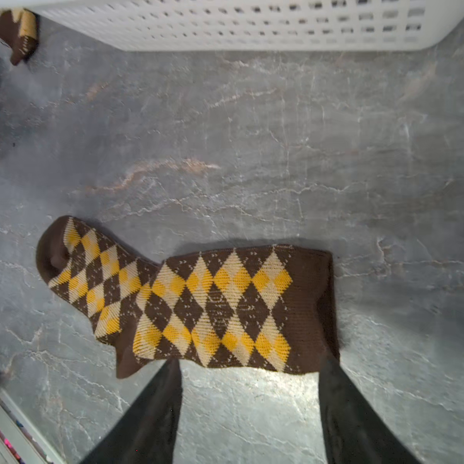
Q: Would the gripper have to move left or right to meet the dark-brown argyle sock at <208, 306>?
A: Should be left.
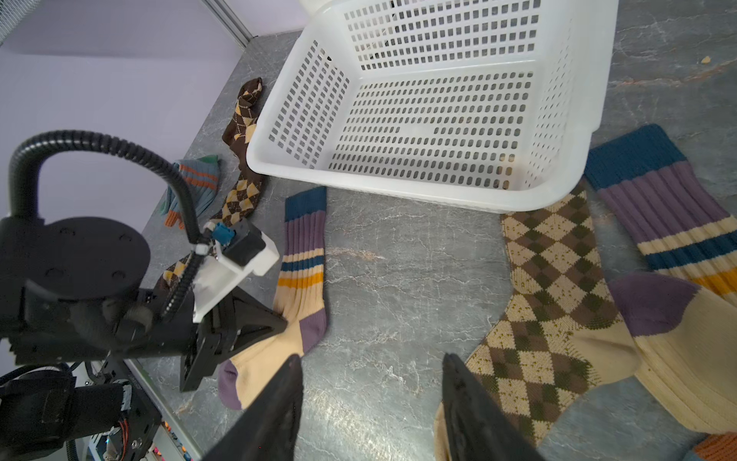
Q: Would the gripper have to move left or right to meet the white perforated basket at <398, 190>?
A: Should be right.
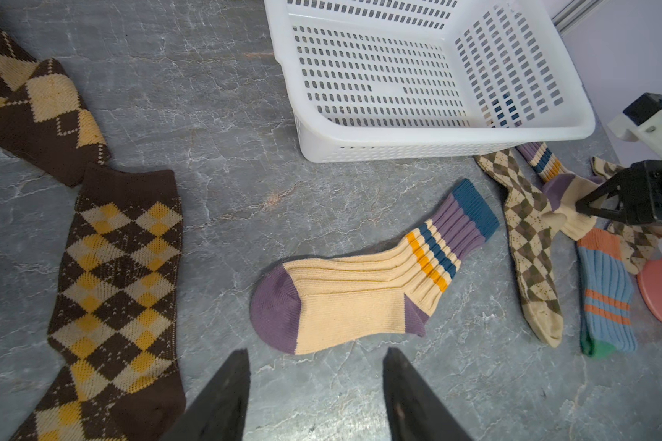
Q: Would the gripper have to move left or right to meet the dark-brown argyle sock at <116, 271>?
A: Should be left.
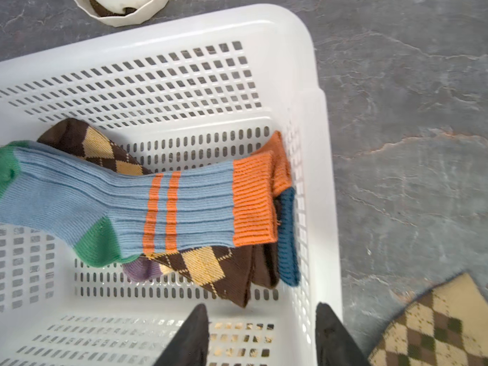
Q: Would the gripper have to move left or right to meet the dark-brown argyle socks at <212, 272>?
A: Should be left.
